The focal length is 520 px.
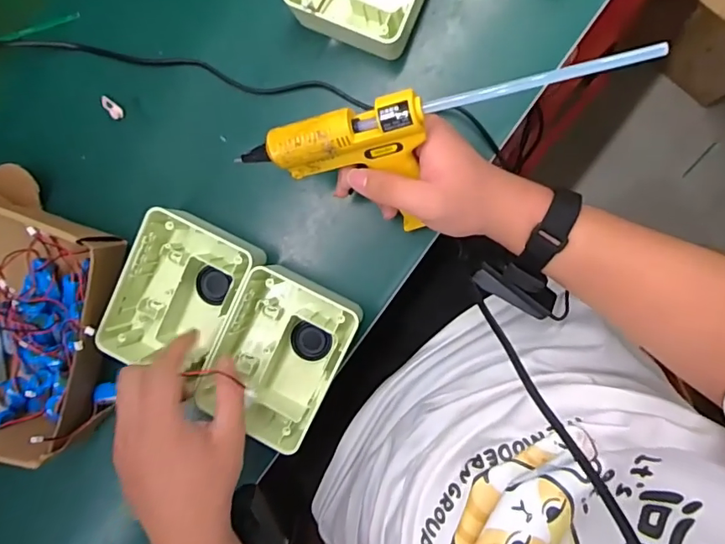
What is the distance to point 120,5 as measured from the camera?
489 mm

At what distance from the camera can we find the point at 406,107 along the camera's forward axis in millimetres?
346

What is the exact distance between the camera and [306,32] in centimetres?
46.8

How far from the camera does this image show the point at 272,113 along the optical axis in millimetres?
476

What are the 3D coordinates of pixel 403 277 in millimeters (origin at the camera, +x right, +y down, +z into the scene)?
(37, 5, 474)

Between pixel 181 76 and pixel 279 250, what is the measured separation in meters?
0.19

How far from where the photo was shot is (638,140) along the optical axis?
1.09m

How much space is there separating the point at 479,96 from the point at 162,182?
0.30 metres

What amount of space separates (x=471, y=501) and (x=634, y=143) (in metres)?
0.96

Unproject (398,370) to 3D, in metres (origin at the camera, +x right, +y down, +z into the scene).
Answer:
(0.039, 0.107, 0.563)

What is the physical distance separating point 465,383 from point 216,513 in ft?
0.80

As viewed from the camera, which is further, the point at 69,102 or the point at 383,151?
the point at 69,102

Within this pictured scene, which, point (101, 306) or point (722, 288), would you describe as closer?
point (722, 288)

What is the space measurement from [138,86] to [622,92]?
955 millimetres

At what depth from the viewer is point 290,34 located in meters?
0.47

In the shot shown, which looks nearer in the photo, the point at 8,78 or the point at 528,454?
the point at 528,454

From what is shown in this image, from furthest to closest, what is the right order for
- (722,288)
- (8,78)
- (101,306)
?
(8,78), (101,306), (722,288)

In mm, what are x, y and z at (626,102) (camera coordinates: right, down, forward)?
(546, -352, 1070)

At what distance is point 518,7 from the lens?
45.5 cm

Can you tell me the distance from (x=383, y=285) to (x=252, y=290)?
118mm

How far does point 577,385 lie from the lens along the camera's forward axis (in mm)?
454

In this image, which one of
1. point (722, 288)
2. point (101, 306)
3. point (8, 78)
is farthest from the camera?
point (8, 78)

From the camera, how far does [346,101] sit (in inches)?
18.35
